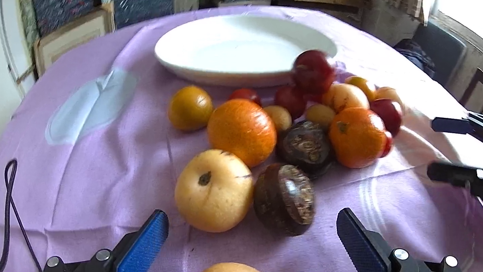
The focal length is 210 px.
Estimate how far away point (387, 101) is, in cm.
16.5
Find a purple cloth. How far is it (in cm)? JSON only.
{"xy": [86, 193], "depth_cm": 12.7}
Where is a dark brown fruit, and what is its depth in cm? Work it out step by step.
Position in the image: (283, 190)
Endpoints: (284, 164), (284, 234)
Apparent span = 234 − 164 = 70 px
True span ≈ 3.8 cm
Depth = focal length × true span / apparent span = 210 × 3.8 / 70 = 11.4 cm
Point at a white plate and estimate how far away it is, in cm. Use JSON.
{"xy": [251, 51], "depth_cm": 27.8}
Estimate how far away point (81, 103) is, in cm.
20.7
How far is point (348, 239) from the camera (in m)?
0.09
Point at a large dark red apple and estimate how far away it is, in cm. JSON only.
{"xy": [388, 109], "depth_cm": 15.8}
